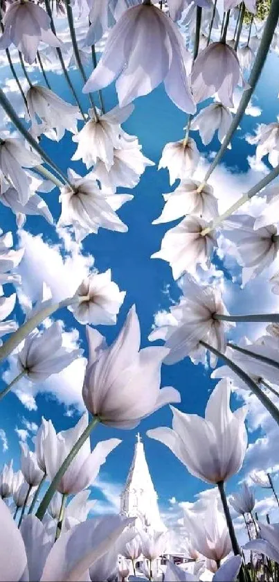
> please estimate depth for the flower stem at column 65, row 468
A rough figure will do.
~54 centimeters
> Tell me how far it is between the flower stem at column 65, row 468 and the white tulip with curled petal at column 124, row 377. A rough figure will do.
~9 centimeters
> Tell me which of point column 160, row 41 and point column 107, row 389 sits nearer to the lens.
Point column 107, row 389
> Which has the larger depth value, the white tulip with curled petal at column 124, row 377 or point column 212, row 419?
Point column 212, row 419
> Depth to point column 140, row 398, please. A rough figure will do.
~60 centimeters
